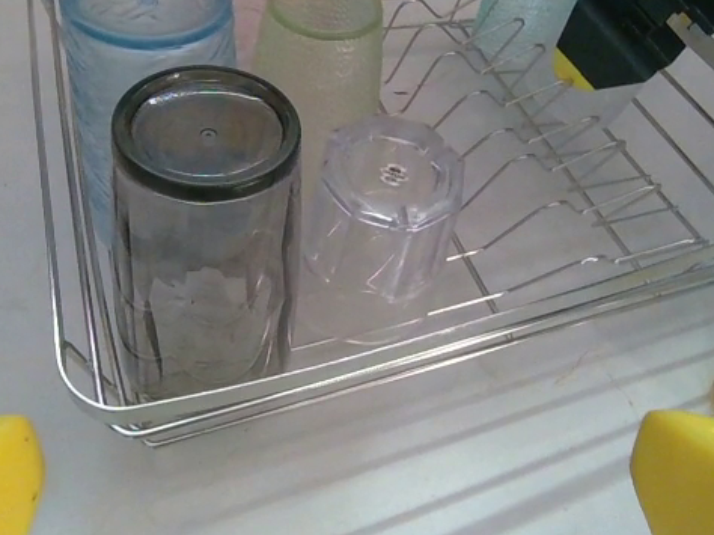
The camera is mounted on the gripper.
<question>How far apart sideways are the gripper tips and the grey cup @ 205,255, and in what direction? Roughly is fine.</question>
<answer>Just about 4 centimeters left.</answer>
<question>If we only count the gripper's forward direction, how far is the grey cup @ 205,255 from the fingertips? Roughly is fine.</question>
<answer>About 10 centimeters.</answer>
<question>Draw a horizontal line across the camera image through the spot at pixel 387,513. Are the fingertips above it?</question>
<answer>Yes.</answer>
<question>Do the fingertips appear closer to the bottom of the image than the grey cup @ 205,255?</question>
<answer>Yes.</answer>
